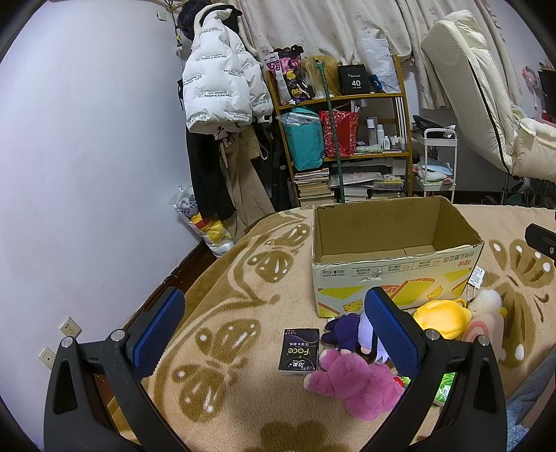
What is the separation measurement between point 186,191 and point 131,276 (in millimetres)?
555

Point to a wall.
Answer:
(87, 173)

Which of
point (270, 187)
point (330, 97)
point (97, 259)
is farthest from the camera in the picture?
point (270, 187)

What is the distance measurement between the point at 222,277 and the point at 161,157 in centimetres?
90.4

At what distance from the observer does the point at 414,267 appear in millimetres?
213

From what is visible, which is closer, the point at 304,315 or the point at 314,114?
the point at 304,315

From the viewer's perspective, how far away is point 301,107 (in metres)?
0.99

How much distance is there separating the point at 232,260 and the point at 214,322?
211 millimetres

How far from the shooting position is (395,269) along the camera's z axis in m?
0.22

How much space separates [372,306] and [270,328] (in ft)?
0.80

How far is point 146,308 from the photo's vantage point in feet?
3.02

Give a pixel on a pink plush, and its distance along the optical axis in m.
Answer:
(351, 382), 0.170 m

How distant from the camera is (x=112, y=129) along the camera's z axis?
0.73m

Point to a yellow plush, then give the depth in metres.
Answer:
(441, 316), 0.190 metres

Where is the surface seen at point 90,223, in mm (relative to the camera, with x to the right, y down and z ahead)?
(-811, -17, 686)

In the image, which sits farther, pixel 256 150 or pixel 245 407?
pixel 256 150

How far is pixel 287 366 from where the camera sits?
0.730ft

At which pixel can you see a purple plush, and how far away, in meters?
[347,333], 0.224 meters

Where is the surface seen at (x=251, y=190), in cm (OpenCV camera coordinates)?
(-12.7, -20.1, 116.5)

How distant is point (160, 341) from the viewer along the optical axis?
0.238 feet

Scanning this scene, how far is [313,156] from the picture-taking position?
3.499 feet
